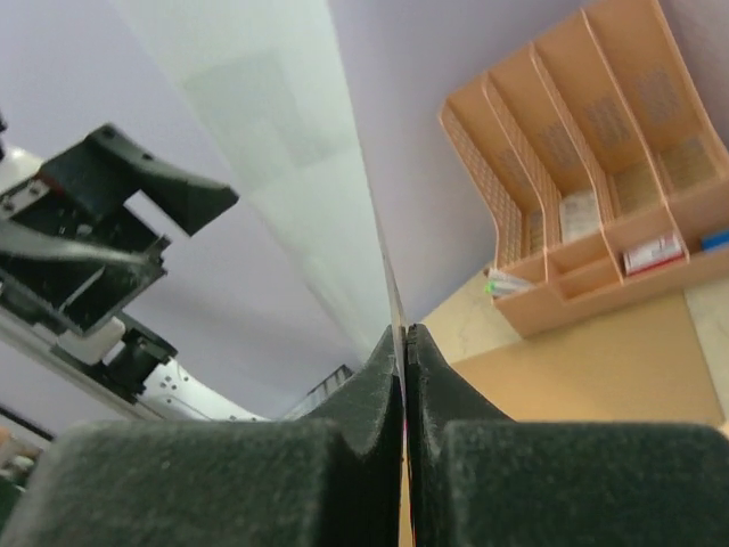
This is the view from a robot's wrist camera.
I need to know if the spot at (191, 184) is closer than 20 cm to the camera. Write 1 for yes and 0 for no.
0

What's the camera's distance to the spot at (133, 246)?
~39.1 cm.

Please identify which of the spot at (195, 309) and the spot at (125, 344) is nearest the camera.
The spot at (125, 344).

